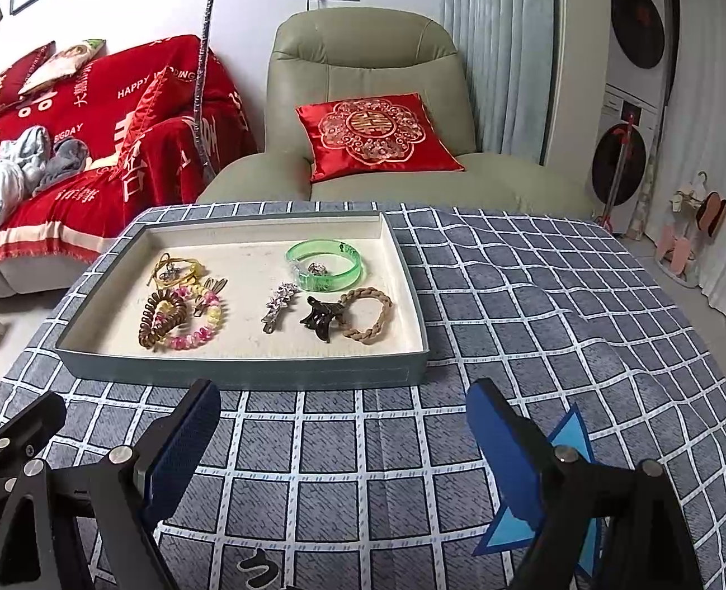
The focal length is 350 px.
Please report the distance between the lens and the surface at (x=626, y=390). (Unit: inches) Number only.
8.6
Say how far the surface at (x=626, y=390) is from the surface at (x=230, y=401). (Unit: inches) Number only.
12.4
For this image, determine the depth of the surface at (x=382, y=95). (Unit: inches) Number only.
41.6
